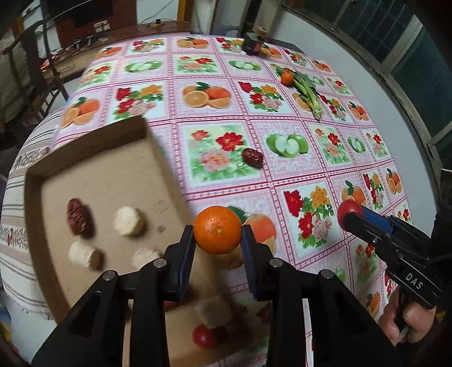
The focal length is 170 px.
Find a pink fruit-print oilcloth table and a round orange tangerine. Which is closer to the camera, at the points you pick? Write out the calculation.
Pink fruit-print oilcloth table: pixel (297, 169), depth ~ 25.9 cm
Round orange tangerine: pixel (217, 233), depth ~ 10.5 cm
Comparison: 10.5 < 25.9
Closer: round orange tangerine
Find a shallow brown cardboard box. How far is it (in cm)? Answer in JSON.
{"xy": [93, 158], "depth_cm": 20.0}
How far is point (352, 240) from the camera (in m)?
0.23
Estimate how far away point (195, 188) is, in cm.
22.1
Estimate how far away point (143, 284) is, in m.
0.06
